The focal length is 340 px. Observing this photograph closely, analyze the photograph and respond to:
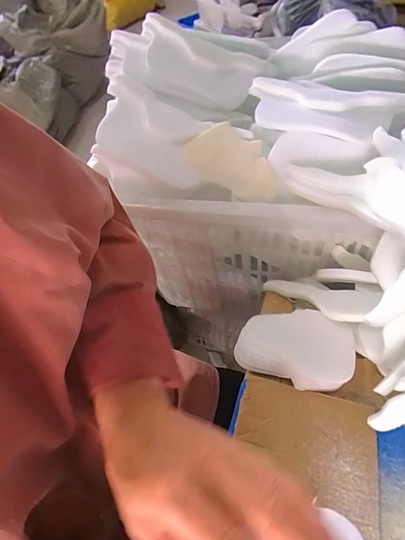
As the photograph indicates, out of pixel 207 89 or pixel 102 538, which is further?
pixel 207 89

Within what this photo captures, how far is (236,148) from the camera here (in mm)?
496

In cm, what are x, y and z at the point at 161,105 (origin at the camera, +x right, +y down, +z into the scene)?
(-6.4, -26.1, 53.6)

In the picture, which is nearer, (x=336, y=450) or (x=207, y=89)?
(x=336, y=450)

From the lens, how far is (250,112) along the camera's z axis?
1.944ft

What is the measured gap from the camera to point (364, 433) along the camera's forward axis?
402mm

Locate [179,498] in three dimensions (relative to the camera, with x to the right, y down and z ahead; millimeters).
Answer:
(-13, 131, 194)

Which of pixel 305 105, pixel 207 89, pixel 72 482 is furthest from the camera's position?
pixel 207 89

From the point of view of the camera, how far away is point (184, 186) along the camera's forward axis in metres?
0.500

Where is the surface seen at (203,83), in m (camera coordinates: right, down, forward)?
(0.001, -0.327, 0.595)

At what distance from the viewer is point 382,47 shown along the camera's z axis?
2.004ft

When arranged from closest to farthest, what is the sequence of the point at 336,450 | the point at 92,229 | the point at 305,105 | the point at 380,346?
the point at 92,229
the point at 336,450
the point at 380,346
the point at 305,105

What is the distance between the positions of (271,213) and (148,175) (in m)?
0.192

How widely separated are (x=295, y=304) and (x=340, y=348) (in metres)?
0.101

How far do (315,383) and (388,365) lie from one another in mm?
92

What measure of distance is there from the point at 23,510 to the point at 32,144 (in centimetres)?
27.1

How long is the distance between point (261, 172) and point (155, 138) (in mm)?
166

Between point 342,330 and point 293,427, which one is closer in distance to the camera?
point 293,427

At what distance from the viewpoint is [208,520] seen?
0.617ft

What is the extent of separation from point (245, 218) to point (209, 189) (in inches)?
3.06

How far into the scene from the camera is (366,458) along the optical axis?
1.265 feet

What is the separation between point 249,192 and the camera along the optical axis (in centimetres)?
49.2

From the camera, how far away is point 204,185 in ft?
1.638
